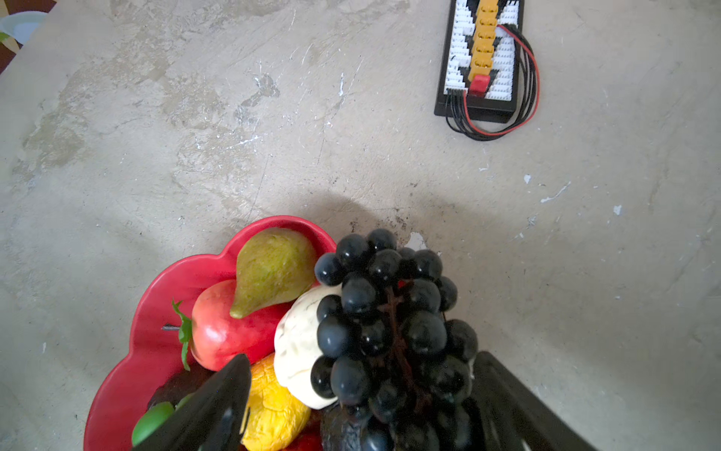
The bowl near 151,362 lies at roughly 18.3 cm from the camera.
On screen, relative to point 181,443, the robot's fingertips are higher.
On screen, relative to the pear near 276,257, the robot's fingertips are lower.
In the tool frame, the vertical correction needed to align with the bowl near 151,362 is 7.8 cm down.
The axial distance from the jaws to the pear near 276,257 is 7.1 cm.
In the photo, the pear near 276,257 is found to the left of the gripper.
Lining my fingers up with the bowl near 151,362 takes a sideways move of 14.9 cm left.
